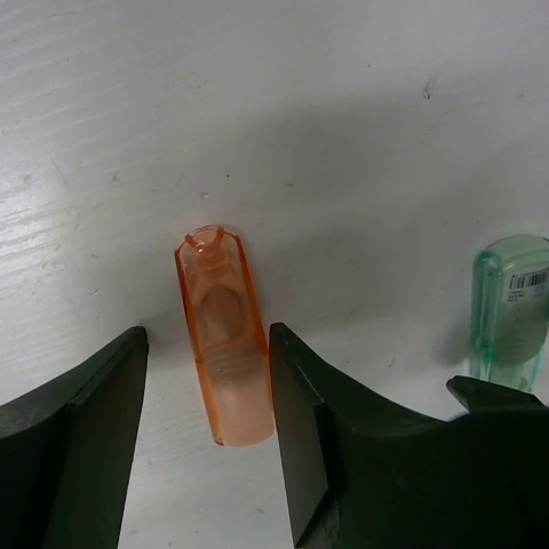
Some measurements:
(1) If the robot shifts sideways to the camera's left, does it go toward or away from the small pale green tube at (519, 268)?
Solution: away from
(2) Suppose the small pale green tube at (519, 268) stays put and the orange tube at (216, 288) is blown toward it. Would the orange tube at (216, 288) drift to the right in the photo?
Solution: yes
